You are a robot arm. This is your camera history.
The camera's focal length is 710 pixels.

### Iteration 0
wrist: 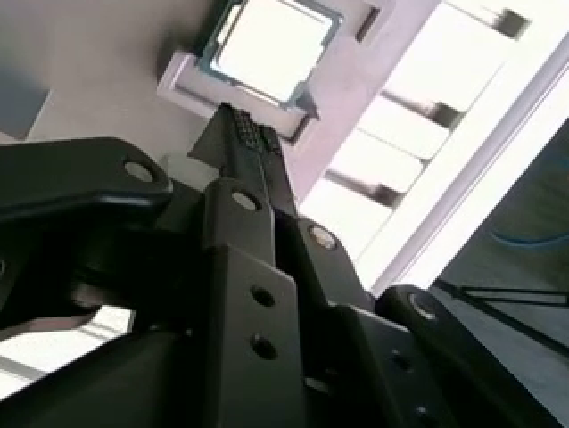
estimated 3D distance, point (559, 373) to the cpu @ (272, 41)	58.1 in.
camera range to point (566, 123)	49.9 in.
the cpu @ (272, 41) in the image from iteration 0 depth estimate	9.3 in.

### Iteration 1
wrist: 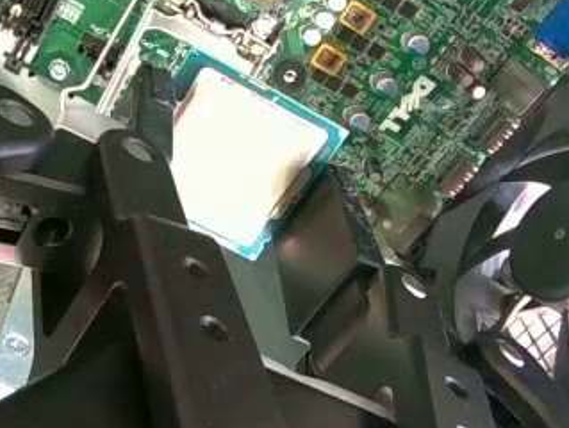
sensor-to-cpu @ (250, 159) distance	5.9 in.
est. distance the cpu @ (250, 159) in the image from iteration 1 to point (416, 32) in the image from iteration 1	5.4 in.

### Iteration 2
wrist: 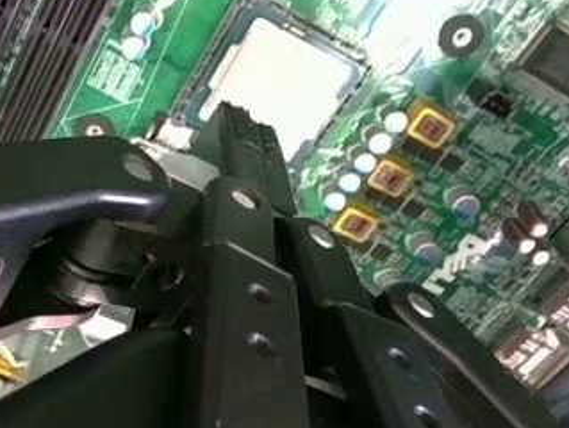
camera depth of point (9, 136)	7.7 in.
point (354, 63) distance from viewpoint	7.7 in.
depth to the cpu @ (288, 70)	7.6 in.

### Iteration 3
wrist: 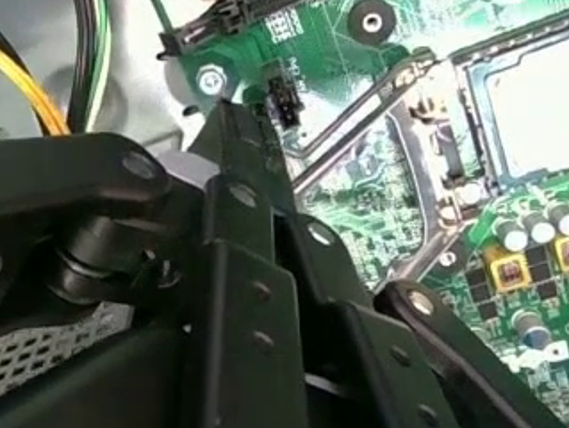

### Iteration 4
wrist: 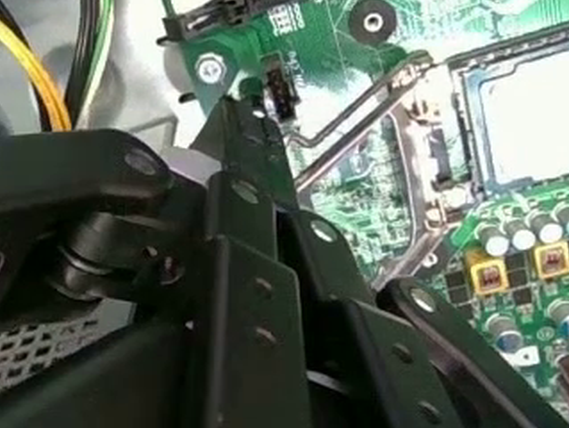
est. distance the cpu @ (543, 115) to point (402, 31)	1.7 in.
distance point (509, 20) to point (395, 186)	2.1 in.
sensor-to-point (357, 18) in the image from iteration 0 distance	9.4 in.
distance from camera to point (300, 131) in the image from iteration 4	7.7 in.

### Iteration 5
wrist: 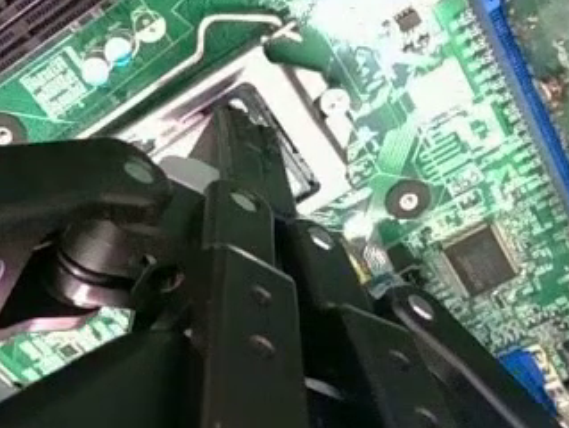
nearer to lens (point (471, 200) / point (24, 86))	Point (24, 86).
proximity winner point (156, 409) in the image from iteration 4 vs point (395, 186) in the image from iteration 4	Point (156, 409) in the image from iteration 4.
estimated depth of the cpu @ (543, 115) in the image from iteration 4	7.5 in.
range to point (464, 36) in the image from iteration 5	6.7 in.
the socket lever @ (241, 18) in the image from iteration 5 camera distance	6.2 in.
